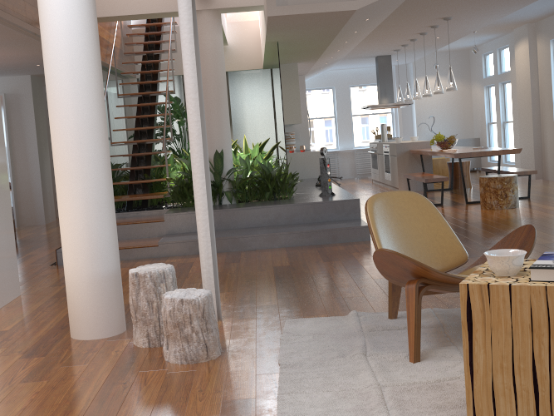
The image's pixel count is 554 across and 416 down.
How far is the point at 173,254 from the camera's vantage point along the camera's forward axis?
286 inches

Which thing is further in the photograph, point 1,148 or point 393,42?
point 393,42

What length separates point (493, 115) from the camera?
15623 millimetres

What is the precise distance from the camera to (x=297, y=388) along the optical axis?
319cm

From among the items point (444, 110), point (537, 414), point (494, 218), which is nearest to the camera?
point (537, 414)

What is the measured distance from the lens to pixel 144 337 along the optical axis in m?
4.04

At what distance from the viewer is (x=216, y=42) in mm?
8317

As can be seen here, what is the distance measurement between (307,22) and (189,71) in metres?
3.72

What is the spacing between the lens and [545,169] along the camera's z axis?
1276cm

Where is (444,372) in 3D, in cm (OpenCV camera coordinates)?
(74, 72, 325)

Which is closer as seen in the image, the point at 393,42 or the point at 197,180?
the point at 197,180

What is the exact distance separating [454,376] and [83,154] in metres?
2.37

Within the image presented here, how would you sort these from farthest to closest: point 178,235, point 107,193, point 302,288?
point 178,235
point 302,288
point 107,193

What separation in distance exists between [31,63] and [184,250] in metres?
4.42

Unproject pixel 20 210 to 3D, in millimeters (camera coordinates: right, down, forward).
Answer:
(-4045, 32, 11604)

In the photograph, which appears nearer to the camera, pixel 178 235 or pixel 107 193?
pixel 107 193

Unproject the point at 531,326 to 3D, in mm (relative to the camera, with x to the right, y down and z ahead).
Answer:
(883, 410, 2561)

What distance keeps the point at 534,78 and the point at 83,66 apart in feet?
33.9

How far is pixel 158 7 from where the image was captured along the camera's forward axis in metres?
8.22

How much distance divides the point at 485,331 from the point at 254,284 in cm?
307

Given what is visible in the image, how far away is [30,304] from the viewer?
5.44 meters

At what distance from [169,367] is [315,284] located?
1.91 metres

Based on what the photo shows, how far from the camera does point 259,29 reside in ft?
41.0
